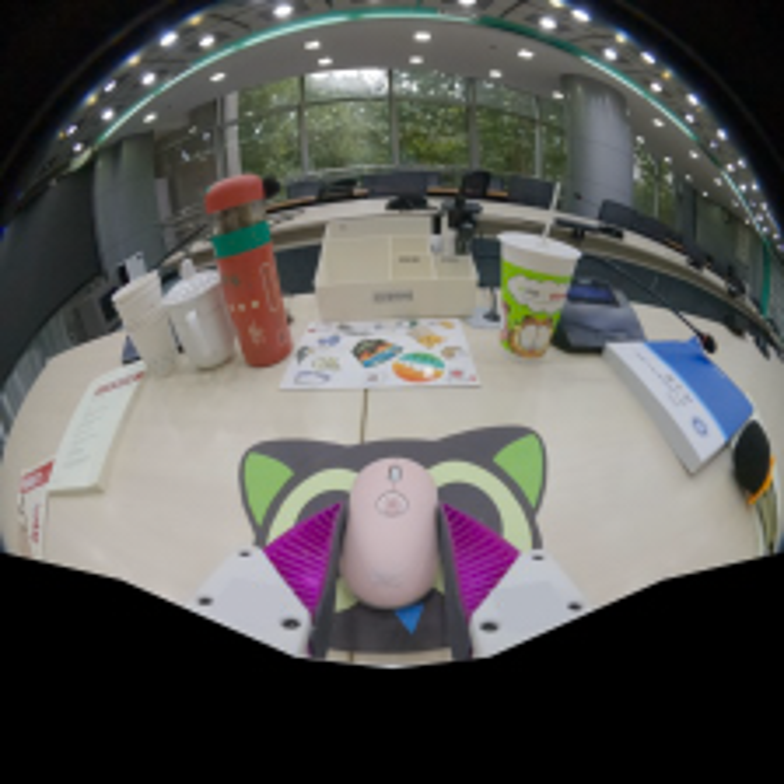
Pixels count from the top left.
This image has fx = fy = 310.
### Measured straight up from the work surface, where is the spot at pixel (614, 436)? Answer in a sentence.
The spot at pixel (614, 436) is 0.000m above the work surface.

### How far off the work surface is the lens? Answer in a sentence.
The lens's height over the work surface is 0.197m.

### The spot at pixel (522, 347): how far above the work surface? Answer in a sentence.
Relative to the work surface, the height of the spot at pixel (522, 347) is 0.021m.

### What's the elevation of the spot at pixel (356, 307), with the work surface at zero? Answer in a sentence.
The spot at pixel (356, 307) is 0.021m above the work surface.

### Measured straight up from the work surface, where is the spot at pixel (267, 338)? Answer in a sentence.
Relative to the work surface, the height of the spot at pixel (267, 338) is 0.036m.

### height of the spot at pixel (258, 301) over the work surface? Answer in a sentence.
Relative to the work surface, the height of the spot at pixel (258, 301) is 0.082m.

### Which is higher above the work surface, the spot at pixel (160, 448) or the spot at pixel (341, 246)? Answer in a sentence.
Of the spot at pixel (160, 448) and the spot at pixel (341, 246), the spot at pixel (341, 246) is higher.

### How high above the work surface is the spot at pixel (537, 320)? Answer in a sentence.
Measured up from the work surface, the spot at pixel (537, 320) is at 0.059m.

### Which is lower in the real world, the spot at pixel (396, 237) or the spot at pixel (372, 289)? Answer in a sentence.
The one that's lower is the spot at pixel (372, 289).

